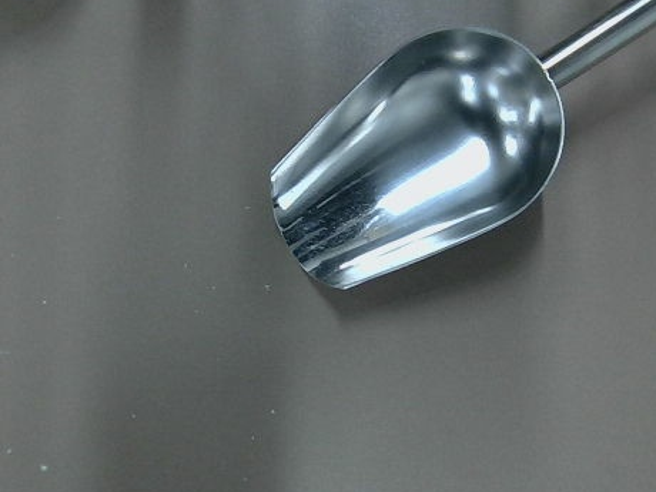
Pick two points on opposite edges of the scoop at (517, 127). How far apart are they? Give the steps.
Physical size: about 8.2 cm
Endpoints: (468, 29), (545, 183)
Apparent size = sqrt((545 - 468)^2 + (183 - 29)^2) = 172 px
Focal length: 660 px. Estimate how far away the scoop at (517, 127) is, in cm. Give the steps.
Depth = focal length * physical size / apparent size = 660 * 8.2 / 172 = 31.5 cm
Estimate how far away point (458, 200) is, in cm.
32.7
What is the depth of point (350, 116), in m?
0.33
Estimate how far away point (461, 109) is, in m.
0.33
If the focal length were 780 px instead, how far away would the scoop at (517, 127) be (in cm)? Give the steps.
Depth = focal length * physical size / apparent size = 780 * 8.2 / 172 = 37.2 cm
